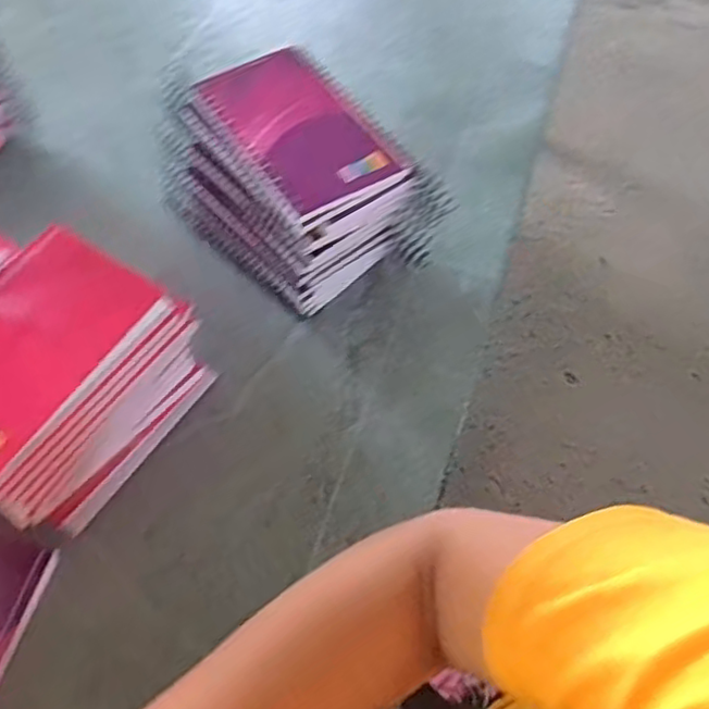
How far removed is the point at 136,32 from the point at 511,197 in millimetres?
391

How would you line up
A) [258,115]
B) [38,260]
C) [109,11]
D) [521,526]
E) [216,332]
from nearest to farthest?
[521,526], [38,260], [258,115], [216,332], [109,11]

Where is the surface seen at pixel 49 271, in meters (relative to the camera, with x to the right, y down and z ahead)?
(-0.168, -0.046, 0.385)

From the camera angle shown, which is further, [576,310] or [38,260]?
[576,310]

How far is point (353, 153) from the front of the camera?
0.429 meters

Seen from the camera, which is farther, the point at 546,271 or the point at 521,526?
the point at 546,271

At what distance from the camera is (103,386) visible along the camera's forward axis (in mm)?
362

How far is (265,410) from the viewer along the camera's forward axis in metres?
0.465

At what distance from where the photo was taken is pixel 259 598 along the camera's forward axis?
411 millimetres

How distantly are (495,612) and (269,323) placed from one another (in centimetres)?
28.7

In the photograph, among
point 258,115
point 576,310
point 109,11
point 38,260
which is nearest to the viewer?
point 38,260

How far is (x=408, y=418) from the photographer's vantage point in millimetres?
471

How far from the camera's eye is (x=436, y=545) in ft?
1.030

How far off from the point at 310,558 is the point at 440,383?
15.0 cm

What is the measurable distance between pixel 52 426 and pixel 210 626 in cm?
15.0

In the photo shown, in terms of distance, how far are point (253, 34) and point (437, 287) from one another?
34.0 cm

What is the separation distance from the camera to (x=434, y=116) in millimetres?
604

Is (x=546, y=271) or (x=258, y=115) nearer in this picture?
(x=258, y=115)

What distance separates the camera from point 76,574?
1.340 ft

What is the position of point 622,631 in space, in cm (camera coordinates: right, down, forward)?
(8.6, 8.9, 22.5)

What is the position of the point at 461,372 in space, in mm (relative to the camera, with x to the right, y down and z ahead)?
(76, 13, 497)

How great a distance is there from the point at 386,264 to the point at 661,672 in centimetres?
35.8

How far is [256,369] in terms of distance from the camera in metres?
0.478
